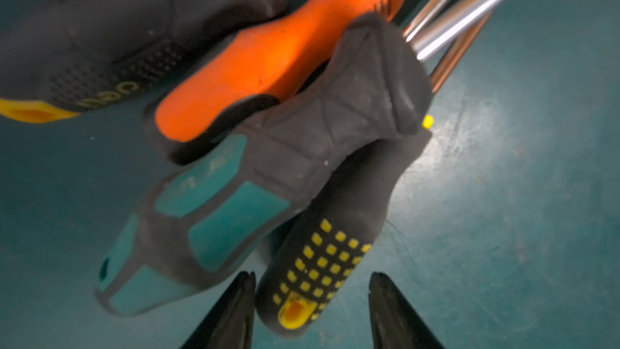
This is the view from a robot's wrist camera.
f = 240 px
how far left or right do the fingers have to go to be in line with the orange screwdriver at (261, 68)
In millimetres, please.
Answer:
About 13 mm left, I think.
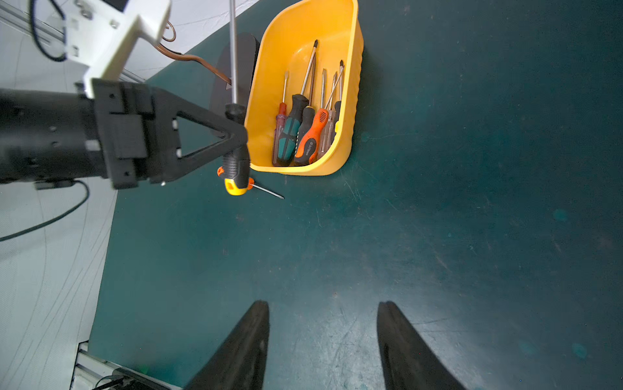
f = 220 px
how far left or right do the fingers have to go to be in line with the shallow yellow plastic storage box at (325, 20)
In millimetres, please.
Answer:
About 16 mm right, I think.
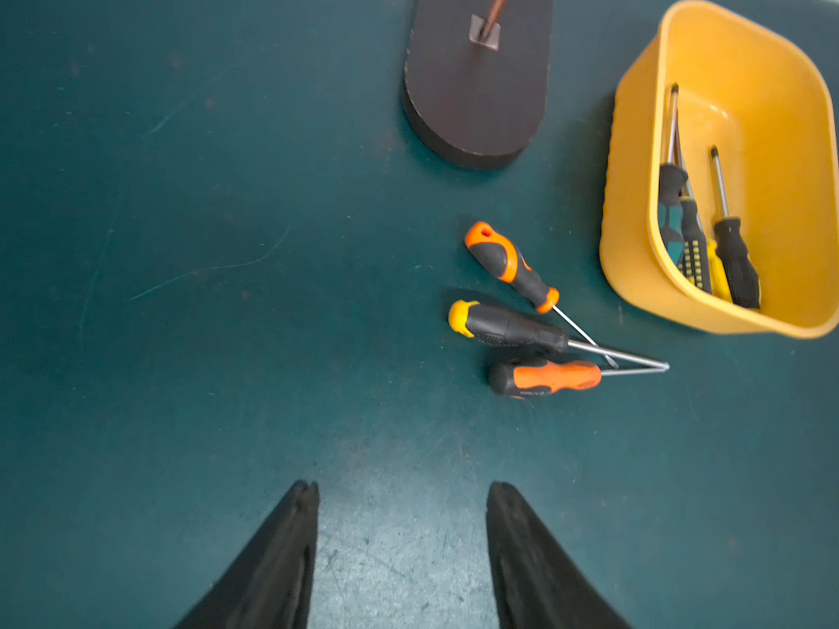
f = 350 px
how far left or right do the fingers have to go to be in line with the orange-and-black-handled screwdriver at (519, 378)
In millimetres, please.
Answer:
About 74 mm right, I think.
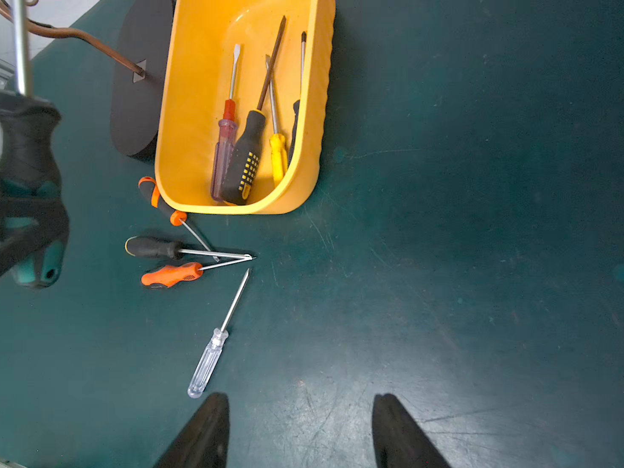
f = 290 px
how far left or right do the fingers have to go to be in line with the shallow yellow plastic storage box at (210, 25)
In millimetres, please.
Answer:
About 90 mm left, I think.
